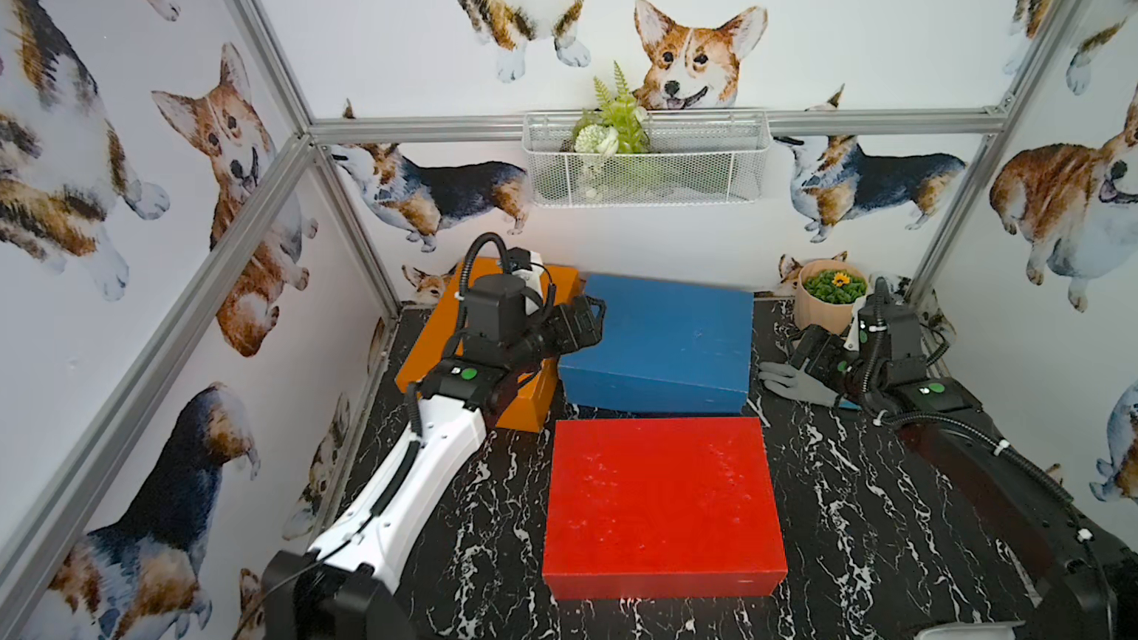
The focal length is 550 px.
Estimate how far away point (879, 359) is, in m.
0.63
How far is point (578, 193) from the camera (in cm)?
91.2
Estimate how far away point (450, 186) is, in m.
1.05
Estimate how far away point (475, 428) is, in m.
0.54
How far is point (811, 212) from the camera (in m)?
1.12
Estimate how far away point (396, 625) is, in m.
0.44
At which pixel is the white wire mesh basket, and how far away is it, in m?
(575, 157), 0.854 m
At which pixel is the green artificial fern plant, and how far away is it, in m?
(617, 126), 0.840 m
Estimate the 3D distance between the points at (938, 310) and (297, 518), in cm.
131.3
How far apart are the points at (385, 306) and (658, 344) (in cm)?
65.4
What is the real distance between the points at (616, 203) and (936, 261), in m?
0.71
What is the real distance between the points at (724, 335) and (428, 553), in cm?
62.9
